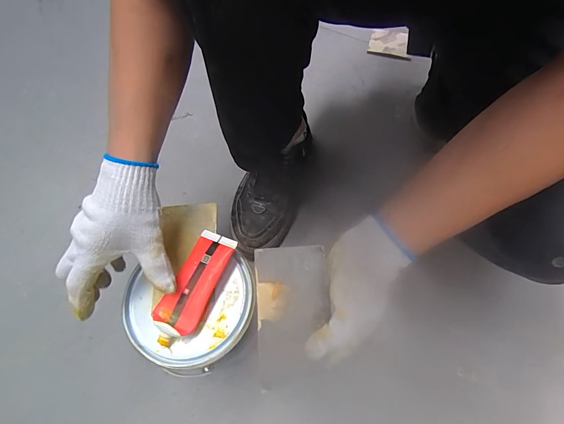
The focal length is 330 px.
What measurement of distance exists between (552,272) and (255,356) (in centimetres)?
38.3

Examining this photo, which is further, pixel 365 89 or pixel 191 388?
pixel 365 89

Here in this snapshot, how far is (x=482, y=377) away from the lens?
47.5 cm

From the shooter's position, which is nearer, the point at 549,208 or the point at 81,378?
the point at 549,208

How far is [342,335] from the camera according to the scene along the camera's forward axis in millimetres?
310

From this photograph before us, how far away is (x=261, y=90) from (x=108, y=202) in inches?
8.82

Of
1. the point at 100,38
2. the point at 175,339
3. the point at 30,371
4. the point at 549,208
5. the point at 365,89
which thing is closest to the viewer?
the point at 549,208

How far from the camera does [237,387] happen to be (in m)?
0.485

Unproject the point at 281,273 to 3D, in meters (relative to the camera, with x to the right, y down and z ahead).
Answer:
(-0.001, 0.062, 0.332)

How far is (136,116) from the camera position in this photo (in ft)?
1.116

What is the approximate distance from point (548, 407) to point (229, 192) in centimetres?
62.2

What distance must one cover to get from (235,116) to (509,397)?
1.758 feet

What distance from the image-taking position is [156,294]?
38.7 centimetres

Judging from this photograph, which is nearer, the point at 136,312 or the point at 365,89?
the point at 136,312

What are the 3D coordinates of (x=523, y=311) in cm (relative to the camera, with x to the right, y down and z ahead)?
(37.3, 15.3, 50.7)

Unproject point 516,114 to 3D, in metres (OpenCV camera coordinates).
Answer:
(0.194, -0.080, 0.271)

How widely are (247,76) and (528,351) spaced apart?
55.5 cm

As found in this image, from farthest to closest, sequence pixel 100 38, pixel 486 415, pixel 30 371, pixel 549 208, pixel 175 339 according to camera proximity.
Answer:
pixel 100 38 > pixel 30 371 > pixel 486 415 > pixel 175 339 > pixel 549 208

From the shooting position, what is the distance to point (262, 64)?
0.397 meters

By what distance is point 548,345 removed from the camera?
1.602 feet

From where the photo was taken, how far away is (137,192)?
12.90 inches

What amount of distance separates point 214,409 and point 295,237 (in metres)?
0.290

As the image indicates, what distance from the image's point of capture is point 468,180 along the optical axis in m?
0.286
